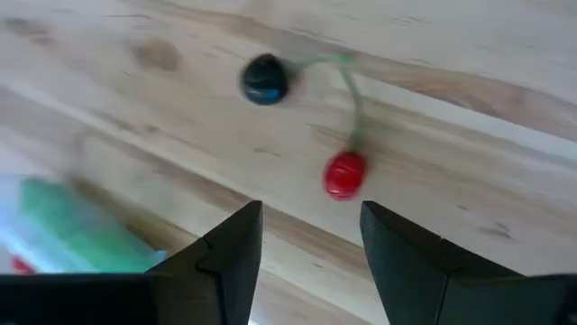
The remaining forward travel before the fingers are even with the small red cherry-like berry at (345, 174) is 35 mm.
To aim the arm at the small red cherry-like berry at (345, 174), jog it 16 mm right and 3 mm up.
